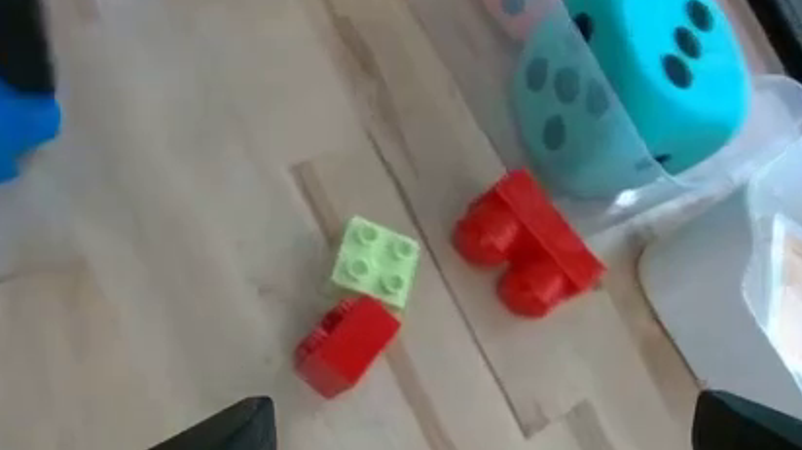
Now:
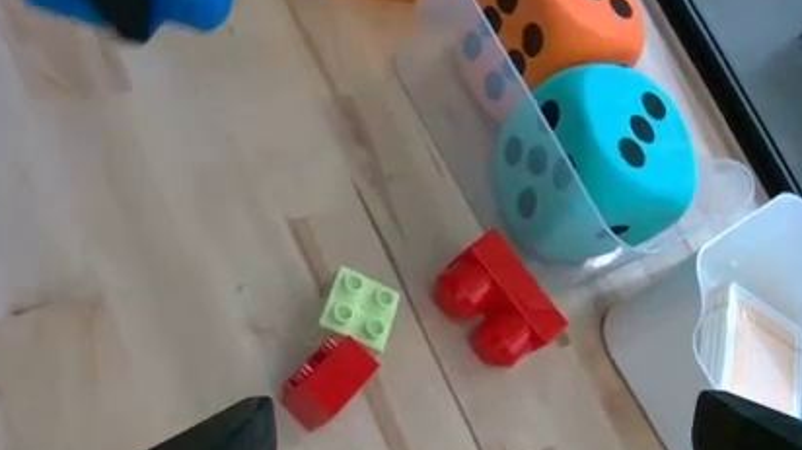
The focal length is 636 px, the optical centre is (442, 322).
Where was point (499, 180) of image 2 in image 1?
[519, 108]
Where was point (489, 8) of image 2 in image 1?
out of view
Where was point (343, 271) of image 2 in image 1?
[355, 221]
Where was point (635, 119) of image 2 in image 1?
[680, 32]
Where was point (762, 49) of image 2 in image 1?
out of view
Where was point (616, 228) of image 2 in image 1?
[659, 158]
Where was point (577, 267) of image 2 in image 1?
[611, 203]
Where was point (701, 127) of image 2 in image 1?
[739, 38]
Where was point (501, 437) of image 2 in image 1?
[534, 394]
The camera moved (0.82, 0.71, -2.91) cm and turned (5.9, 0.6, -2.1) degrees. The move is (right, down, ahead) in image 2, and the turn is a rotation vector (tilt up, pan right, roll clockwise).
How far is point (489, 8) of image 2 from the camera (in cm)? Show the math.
Match in image 1: out of view, so can't triangulate
Depth by eye ≈ 35.8 cm
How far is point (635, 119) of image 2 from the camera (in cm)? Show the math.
Match in image 1: (680, 32)
Lens distortion: small
Without the rotation = (680, 32) rotated by (-5.9, -0.6, 2.1) degrees = (672, 117)
Disparity in x = 672 - 635 = 37 px
Pixels from centre = 672 - 442 = 230 px
Depth = (focal length · move right - pixels from centre · move ahead) / disparity = (636 · 0.82 - 230 · (-2.91)) / 37 = (521.52 - (-669.3)) / 37 = 1190.82 / 37 = 32.2 cm
